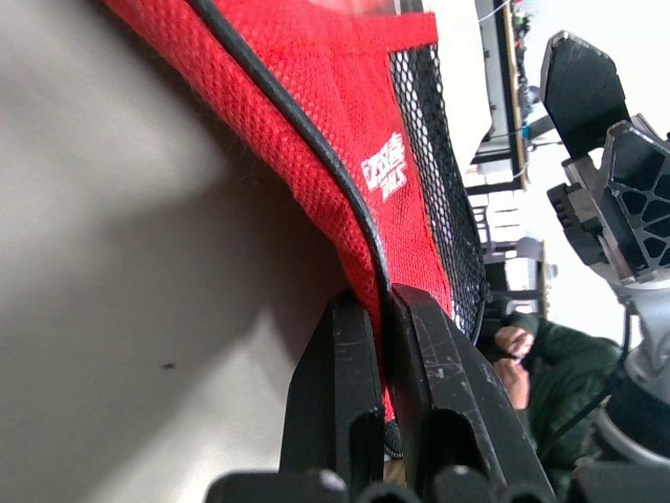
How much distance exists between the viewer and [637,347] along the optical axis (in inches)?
9.85

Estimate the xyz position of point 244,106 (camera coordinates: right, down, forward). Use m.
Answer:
(-0.015, -0.024, 0.067)

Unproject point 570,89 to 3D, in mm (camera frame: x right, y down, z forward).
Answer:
(110, -76, 188)

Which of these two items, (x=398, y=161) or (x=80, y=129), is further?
(x=398, y=161)

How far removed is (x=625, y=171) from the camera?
0.492ft

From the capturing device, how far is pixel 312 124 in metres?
0.07

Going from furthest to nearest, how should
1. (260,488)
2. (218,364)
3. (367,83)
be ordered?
1. (367,83)
2. (218,364)
3. (260,488)

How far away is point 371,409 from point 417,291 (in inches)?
1.18

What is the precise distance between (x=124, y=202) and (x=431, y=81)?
0.17m

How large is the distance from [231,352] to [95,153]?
2.17 inches

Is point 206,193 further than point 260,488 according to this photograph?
Yes

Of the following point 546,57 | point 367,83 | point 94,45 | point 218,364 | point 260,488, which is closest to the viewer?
point 260,488

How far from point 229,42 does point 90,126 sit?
0.03m

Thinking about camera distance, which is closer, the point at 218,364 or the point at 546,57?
the point at 218,364

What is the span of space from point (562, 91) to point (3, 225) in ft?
0.71

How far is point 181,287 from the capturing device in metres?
0.09

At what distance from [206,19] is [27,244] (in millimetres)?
47

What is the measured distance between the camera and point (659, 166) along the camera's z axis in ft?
0.48

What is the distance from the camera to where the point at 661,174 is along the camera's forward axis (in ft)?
0.49

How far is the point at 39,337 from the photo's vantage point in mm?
69

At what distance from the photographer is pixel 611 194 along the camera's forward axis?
0.507 feet

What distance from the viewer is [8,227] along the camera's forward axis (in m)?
0.06

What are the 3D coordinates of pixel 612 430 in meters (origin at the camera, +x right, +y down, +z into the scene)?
(0.183, 0.116, 0.266)
